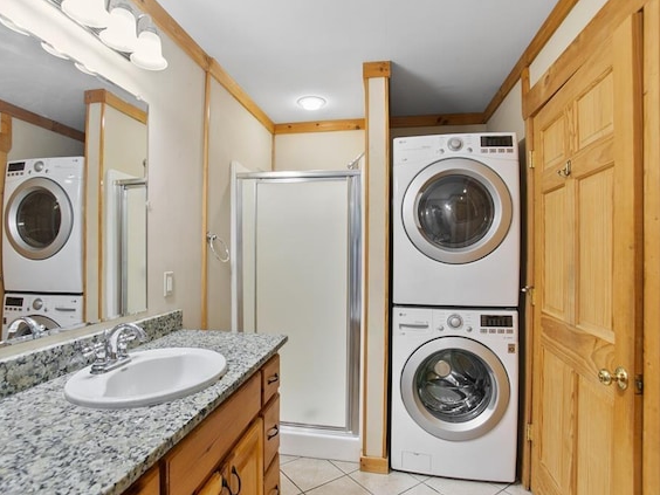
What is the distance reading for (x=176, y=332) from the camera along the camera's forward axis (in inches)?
61.7

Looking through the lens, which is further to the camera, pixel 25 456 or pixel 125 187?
pixel 125 187

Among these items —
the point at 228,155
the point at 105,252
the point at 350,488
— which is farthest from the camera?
the point at 228,155

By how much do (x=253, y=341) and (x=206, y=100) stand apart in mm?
1372

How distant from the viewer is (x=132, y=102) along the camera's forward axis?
1.37 meters

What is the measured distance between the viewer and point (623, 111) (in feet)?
3.56

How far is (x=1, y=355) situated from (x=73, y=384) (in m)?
0.22

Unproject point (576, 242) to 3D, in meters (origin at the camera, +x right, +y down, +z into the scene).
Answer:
(1.00, -0.02, 1.45)

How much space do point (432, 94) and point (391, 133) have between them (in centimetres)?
60

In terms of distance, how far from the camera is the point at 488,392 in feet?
6.32

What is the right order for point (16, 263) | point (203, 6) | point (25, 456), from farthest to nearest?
point (203, 6) → point (16, 263) → point (25, 456)

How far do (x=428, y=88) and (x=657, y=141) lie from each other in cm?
165

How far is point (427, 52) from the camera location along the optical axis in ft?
6.40

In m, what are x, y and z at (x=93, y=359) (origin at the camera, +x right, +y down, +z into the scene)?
(-0.79, 0.38, 1.11)

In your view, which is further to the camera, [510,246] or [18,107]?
[510,246]

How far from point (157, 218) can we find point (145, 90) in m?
0.55

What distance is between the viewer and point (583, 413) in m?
1.40

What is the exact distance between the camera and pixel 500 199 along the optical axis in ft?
6.15

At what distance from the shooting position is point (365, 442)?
2019 mm

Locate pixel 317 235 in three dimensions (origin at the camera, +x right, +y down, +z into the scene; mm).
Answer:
(-84, -76, 2223)

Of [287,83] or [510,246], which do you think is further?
[287,83]

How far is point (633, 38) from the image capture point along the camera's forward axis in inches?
41.4

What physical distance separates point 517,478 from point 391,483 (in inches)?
28.0
